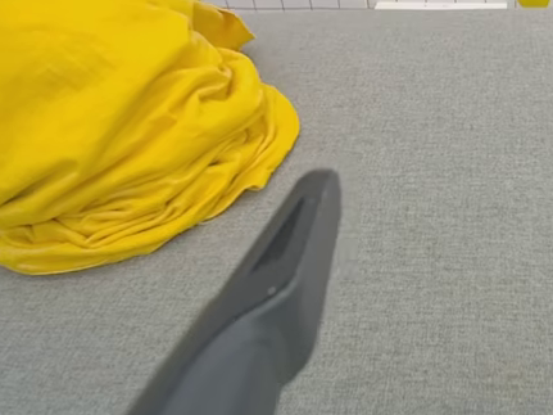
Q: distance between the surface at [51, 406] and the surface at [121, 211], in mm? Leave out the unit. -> 85
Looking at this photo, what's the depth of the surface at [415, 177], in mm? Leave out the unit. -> 313
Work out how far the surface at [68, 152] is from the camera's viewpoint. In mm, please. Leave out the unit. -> 291
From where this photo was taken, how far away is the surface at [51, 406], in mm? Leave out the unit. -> 280
